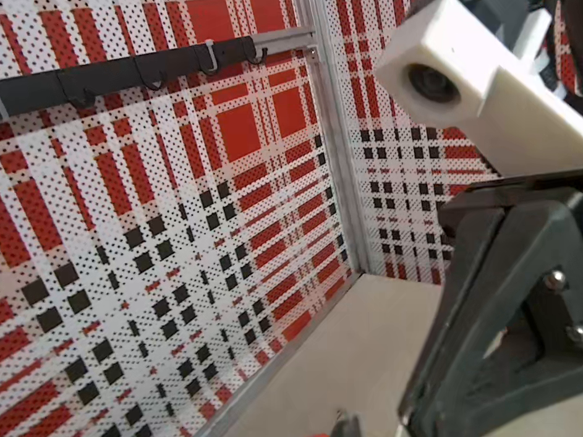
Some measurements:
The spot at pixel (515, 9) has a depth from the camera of 12.4 cm.
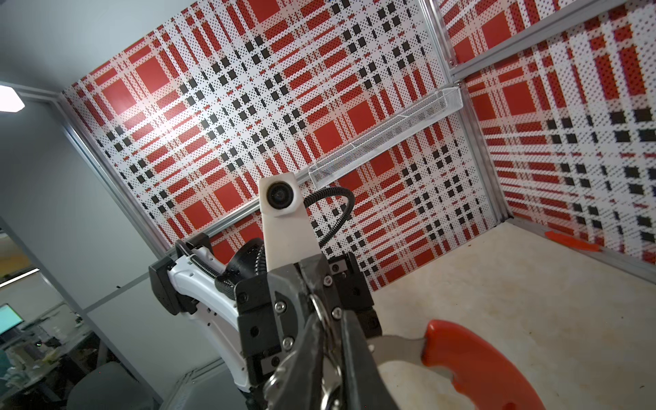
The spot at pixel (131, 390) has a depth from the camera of 94.9 cm.
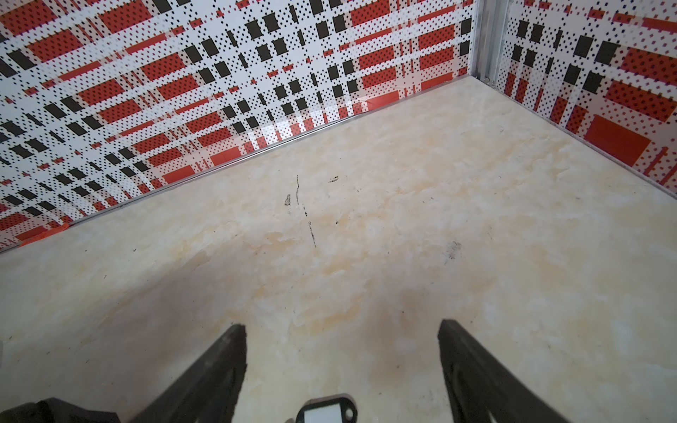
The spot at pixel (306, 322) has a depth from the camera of 23.7 cm.
